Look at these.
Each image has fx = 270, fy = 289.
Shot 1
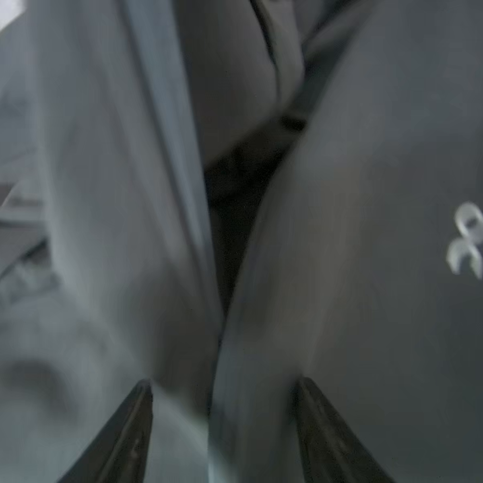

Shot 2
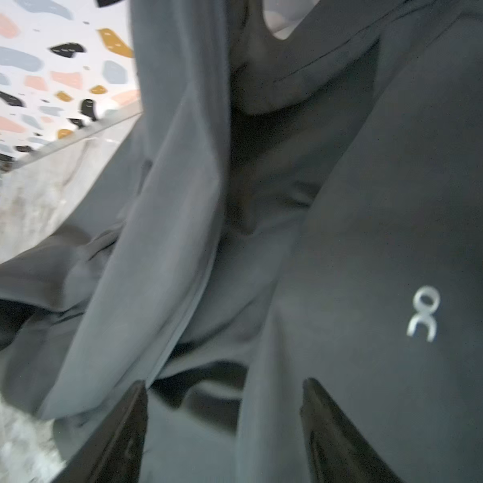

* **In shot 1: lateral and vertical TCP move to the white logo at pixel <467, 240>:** right by 9 cm and up by 4 cm
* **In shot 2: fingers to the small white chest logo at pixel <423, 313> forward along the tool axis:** 4 cm
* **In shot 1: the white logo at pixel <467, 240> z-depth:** 10 cm
